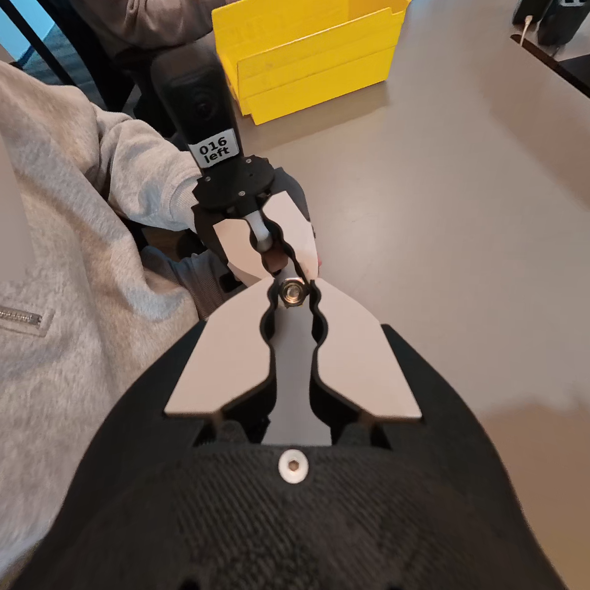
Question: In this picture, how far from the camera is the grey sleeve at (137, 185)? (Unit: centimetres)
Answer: Its depth is about 31.8 centimetres.

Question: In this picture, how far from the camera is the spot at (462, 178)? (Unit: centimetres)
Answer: Its depth is about 34.6 centimetres.

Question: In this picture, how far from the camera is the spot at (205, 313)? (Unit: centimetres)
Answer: Its depth is about 36.9 centimetres.

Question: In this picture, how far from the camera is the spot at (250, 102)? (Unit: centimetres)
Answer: Its depth is about 42.0 centimetres.

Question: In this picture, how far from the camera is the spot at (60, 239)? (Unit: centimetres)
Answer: Its depth is about 22.4 centimetres.

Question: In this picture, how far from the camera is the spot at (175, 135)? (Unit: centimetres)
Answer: Its depth is about 45.1 centimetres.

